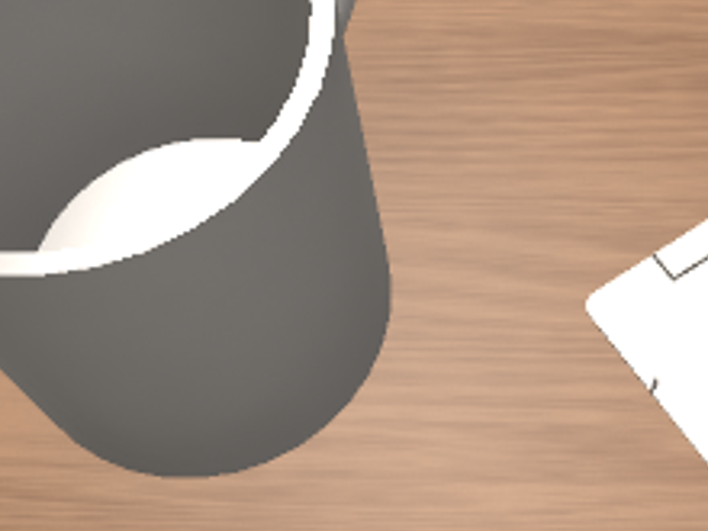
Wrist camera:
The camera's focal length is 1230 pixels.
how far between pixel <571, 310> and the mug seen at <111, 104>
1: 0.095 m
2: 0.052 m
1
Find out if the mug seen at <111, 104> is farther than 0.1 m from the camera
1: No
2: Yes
2
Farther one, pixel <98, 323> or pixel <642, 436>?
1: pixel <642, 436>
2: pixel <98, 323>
1
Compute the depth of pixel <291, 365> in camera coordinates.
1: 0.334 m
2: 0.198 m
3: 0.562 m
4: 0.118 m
2
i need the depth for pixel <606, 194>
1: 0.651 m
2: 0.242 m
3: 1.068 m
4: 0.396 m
2
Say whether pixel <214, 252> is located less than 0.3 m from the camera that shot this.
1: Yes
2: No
1
